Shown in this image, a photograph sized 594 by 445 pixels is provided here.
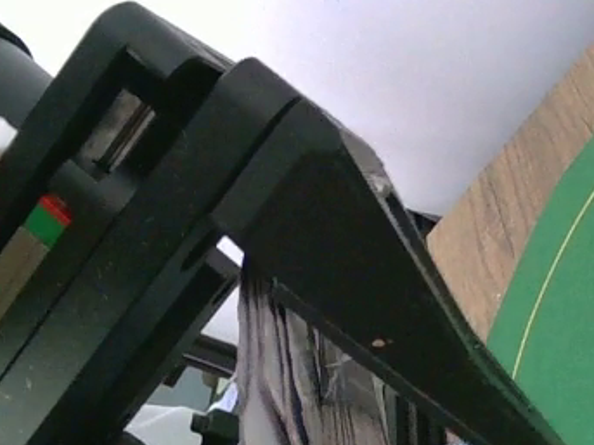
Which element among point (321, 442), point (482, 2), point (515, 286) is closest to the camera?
point (321, 442)

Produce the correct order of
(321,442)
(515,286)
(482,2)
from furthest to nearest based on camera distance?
(482,2) > (515,286) > (321,442)

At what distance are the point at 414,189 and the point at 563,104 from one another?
0.203m

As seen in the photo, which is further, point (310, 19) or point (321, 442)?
point (310, 19)

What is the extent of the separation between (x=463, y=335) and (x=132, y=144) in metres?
0.055

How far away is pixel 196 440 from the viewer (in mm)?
376

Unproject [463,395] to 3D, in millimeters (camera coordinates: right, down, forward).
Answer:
(24, 25, 96)

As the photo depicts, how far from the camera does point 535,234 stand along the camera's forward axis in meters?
0.416

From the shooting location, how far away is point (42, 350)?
0.314 feet

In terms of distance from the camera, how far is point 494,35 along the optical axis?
1.748 feet

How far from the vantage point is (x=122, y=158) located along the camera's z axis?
0.095 meters

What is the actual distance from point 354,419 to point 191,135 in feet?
0.139

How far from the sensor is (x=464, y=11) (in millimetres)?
524

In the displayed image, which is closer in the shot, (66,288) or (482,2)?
(66,288)

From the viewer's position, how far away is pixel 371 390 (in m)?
0.093

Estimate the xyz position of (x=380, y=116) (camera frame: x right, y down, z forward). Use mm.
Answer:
(73, -91, 592)

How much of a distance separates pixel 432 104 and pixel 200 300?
0.473 meters

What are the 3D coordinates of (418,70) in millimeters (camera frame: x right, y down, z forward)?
(101, -125, 560)

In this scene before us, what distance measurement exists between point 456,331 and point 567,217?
331 mm

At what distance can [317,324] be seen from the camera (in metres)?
0.091

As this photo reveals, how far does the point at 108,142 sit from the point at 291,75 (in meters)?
0.492

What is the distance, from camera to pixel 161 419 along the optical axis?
37.5 cm

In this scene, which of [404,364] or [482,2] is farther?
[482,2]
